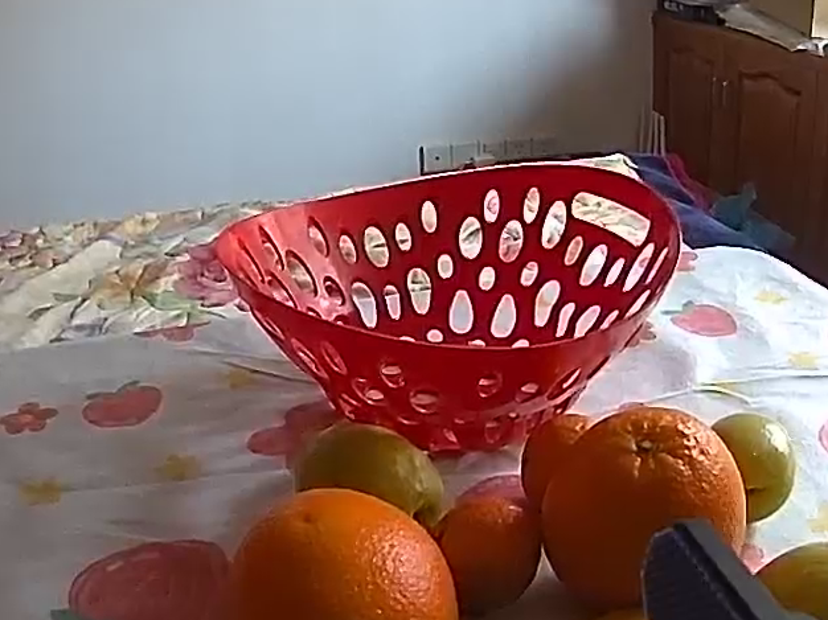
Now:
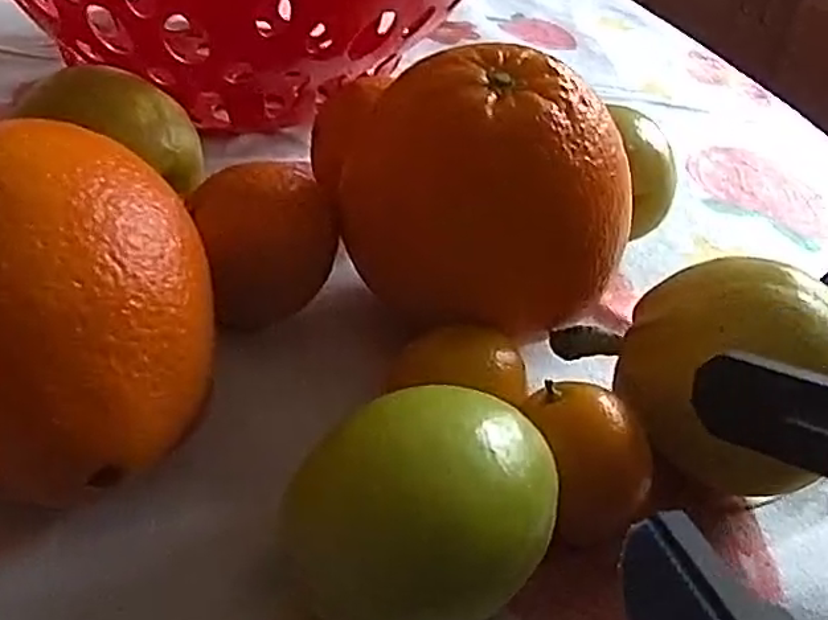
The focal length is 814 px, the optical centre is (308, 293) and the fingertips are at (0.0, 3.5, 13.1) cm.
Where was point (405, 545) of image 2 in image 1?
out of view
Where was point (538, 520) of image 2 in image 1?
out of view
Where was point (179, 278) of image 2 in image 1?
[439, 600]
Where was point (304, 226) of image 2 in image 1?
[518, 543]
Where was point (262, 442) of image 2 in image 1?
out of view
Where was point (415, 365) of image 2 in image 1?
out of view
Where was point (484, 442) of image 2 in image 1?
out of view
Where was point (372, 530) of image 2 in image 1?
out of view
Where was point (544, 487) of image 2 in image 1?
out of view
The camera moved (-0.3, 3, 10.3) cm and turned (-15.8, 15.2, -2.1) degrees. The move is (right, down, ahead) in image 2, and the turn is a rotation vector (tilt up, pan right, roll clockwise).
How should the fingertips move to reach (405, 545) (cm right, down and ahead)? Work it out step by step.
Match in image 1: out of view, so can't triangulate
Depth by eye ~ 13.8 cm
Right of the camera = (x - centre x) * depth / focal length = (405 - 308) * 13.8 / 814 = 1.6 cm
Down from the camera = (y - centre y) * depth / focal length = (545 - 293) * 13.8 / 814 = 4.3 cm
From the fingertips = (right, down, depth) - fingertips = (1.6, 4.3, 13.8) - (0.0, 3.5, 13.1) = (1.6, 0.8, 0.7) cm
Between the fingers? maybe
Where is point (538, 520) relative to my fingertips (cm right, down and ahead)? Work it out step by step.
Match in image 1: out of view, so can't triangulate
Depth by eye ~ 14.7 cm
Right of the camera ~ 4.4 cm
Down from the camera ~ 4.3 cm
From the fingertips = (right, down, depth) - fingertips = (4.4, 4.3, 14.7) - (0.0, 3.5, 13.1) = (4.4, 0.8, 1.6) cm
Between the fingers? maybe
